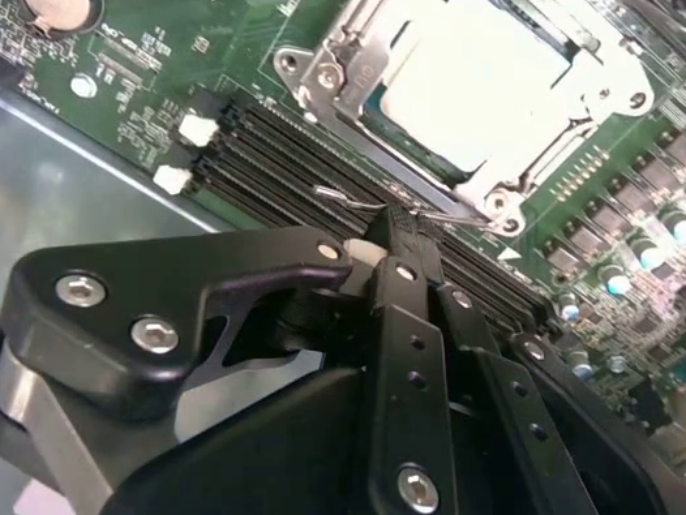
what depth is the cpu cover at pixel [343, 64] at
0.156 m

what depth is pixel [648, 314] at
0.198 m

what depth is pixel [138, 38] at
0.164 m

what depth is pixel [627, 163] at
0.167 m

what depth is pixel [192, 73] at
0.168 m

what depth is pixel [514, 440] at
0.078 m

